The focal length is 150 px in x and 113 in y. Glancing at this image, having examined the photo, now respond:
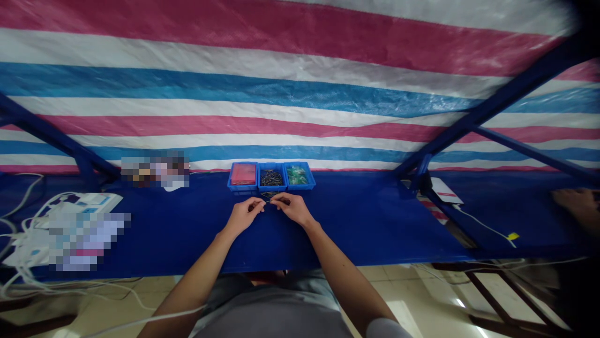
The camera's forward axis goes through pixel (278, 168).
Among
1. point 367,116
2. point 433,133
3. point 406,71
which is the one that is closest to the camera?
point 406,71

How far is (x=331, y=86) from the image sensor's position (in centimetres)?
35.5

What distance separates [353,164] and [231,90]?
0.553 meters

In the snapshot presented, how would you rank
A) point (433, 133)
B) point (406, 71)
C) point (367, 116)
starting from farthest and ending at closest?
1. point (433, 133)
2. point (367, 116)
3. point (406, 71)

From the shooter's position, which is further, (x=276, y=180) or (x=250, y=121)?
(x=276, y=180)

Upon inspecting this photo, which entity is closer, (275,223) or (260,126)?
(275,223)

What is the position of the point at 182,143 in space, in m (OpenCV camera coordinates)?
(-0.312, -0.109, 0.478)

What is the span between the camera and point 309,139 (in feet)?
1.708

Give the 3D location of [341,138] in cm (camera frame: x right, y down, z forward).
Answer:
(22.8, -13.9, 52.1)

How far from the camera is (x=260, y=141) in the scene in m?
0.515

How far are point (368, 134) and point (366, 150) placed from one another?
86 millimetres

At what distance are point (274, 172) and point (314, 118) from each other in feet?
0.946

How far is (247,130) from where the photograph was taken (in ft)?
1.576

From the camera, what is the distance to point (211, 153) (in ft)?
1.727

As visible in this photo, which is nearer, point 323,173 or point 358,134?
point 358,134

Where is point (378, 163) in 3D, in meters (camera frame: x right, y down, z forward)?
(0.415, -0.028, 0.604)

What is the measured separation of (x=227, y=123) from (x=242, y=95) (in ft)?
0.393

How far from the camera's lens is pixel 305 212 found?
0.401 meters

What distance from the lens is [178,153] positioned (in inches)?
19.19

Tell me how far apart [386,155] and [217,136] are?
62.7 centimetres

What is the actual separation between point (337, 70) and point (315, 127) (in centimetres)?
17.9

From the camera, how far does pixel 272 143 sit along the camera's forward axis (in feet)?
1.741

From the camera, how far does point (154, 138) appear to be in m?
0.451
